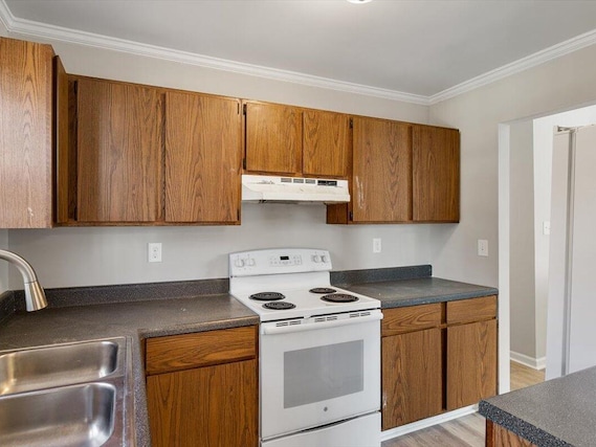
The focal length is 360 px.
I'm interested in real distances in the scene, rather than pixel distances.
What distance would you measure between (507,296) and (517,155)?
1.53 m

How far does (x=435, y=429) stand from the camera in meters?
2.41

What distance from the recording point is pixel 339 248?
8.96ft

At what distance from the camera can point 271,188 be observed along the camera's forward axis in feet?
6.90

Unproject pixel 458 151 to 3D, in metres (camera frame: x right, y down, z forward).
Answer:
(1.25, -0.57, 2.84)

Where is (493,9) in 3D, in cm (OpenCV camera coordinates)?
(95, -104, 177)

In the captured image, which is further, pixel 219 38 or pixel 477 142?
pixel 477 142

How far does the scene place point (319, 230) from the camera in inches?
104

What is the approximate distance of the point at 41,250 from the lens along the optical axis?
190 cm

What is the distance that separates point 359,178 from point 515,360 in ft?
8.41

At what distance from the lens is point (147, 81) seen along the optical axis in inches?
83.2

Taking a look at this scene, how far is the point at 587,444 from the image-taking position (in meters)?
0.73

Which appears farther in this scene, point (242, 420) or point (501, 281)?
point (501, 281)

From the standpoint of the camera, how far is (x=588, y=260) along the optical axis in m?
1.98

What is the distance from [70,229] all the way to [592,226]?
112 inches

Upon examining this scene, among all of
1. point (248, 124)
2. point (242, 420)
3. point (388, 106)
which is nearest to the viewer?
point (242, 420)

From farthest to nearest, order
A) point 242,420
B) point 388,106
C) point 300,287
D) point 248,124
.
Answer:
point 388,106, point 300,287, point 248,124, point 242,420

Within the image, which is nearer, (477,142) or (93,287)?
(93,287)

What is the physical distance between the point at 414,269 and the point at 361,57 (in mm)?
1718

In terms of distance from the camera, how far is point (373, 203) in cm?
249

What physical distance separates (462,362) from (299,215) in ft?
4.93

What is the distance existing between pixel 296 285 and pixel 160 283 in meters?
0.90

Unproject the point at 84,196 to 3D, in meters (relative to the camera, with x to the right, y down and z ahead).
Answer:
(-1.06, -0.14, 1.73)
